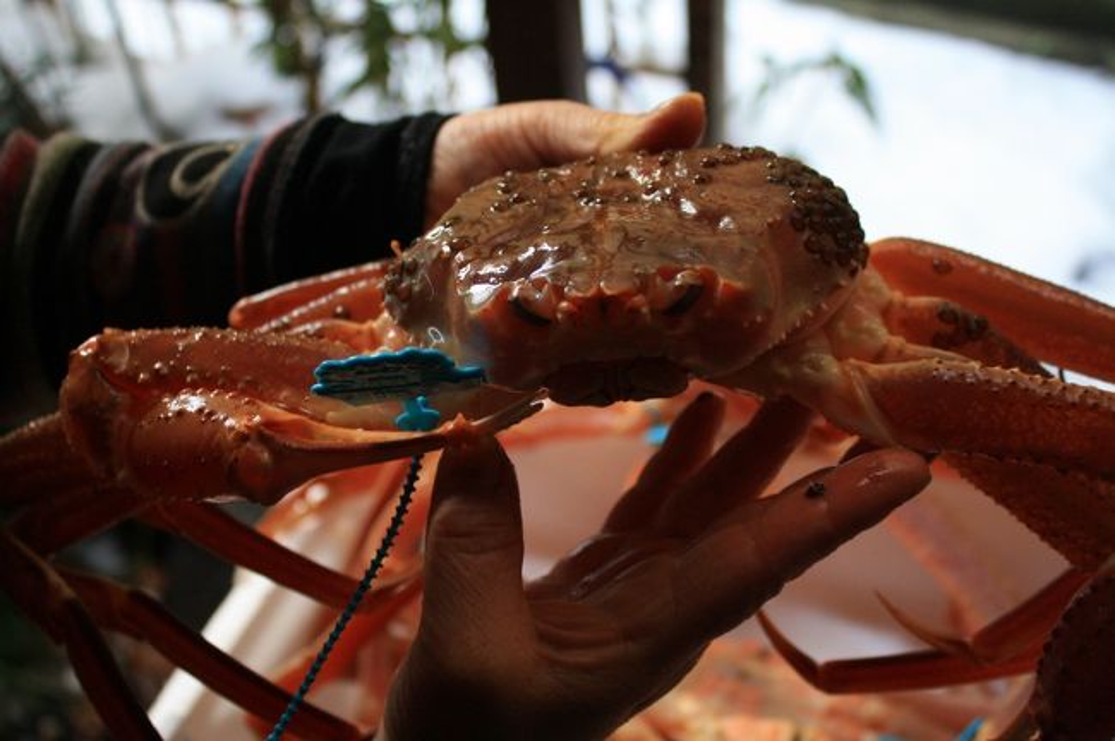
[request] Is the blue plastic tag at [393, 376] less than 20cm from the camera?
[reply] No
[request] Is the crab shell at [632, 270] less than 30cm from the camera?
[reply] No
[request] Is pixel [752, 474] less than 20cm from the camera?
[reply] No
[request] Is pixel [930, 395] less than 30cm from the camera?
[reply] No
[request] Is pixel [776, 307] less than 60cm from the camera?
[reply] Yes
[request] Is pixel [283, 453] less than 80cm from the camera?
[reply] Yes
